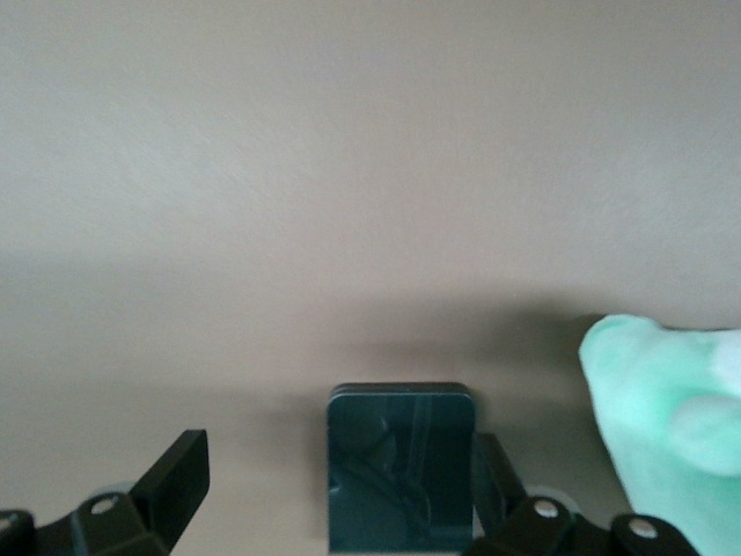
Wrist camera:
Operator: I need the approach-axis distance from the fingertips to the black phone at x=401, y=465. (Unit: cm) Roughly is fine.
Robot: 5
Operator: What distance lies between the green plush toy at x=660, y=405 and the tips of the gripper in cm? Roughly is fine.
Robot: 11
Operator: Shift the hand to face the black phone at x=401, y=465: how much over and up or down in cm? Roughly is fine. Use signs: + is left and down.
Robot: [-2, 4]
